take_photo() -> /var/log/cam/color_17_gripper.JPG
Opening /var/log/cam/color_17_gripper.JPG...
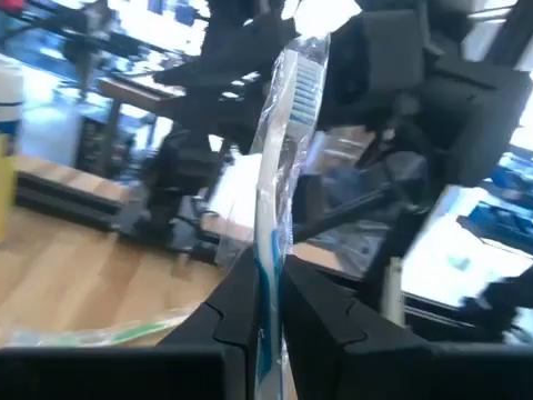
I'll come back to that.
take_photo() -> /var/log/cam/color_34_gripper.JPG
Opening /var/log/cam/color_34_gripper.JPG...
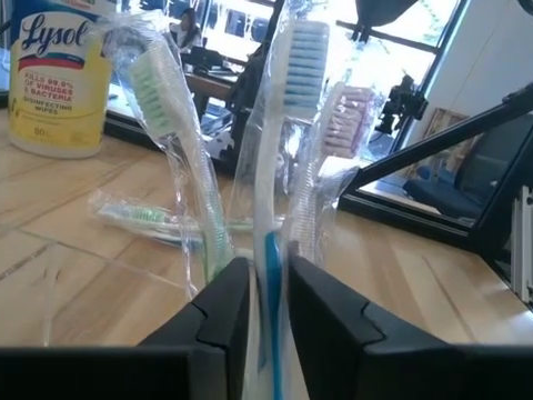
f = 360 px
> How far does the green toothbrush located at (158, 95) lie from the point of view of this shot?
Approximately 0.115 metres.
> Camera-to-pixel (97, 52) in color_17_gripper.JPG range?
Approximately 3.394 metres.
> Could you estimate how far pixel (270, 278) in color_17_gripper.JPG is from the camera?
Approximately 0.100 metres.
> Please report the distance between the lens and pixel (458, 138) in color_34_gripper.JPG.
Approximately 0.473 metres.
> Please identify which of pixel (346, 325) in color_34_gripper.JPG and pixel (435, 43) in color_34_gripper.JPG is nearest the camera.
Pixel (346, 325) in color_34_gripper.JPG.
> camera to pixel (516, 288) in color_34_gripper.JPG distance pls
Approximately 0.438 metres.
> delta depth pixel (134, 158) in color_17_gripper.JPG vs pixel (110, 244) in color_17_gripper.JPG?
Approximately 1.919 metres.
